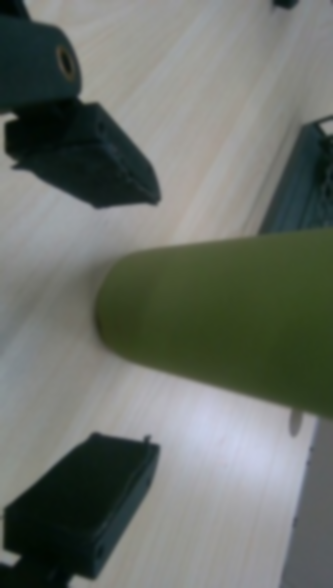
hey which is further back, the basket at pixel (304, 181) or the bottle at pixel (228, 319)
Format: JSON {"value": "basket"}
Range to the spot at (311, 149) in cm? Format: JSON {"value_cm": 36.9}
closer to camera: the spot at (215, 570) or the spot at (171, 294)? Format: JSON {"value": "spot at (171, 294)"}
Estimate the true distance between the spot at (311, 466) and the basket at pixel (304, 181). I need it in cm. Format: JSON {"value_cm": 156.8}
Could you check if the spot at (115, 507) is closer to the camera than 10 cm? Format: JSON {"value": true}
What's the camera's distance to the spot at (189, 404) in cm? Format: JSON {"value_cm": 24.0}
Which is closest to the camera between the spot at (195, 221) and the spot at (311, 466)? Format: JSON {"value": "spot at (195, 221)"}
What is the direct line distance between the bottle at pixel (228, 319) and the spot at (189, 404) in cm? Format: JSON {"value_cm": 14.6}
